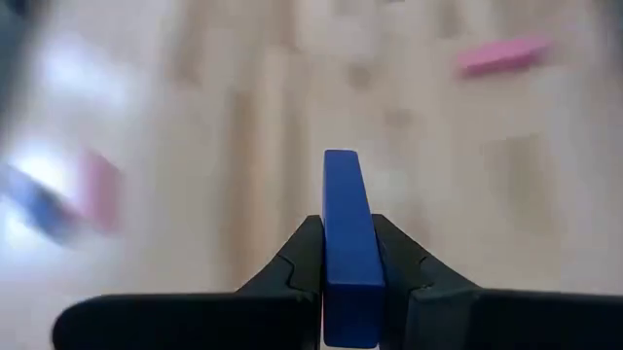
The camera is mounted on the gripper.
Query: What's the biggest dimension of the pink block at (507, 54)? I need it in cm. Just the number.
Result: 8.9
